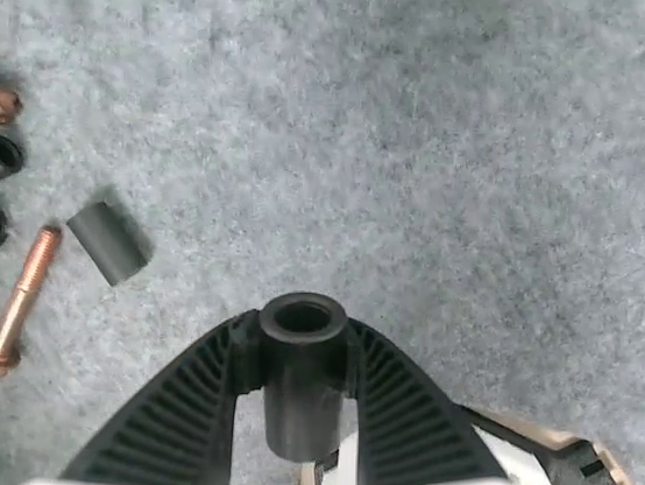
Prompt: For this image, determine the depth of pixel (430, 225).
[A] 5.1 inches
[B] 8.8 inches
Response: B

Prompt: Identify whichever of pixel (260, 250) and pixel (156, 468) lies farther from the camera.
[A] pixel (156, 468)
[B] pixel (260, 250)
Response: B

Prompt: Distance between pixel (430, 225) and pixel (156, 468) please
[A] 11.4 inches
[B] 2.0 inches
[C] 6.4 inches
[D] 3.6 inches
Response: C

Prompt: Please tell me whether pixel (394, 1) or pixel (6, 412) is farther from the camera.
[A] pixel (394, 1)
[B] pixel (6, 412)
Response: B

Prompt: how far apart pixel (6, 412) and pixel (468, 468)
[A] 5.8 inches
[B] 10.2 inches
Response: B

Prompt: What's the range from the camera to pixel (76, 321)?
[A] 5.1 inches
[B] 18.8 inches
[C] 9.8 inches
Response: C

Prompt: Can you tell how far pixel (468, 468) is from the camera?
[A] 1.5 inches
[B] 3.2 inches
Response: B

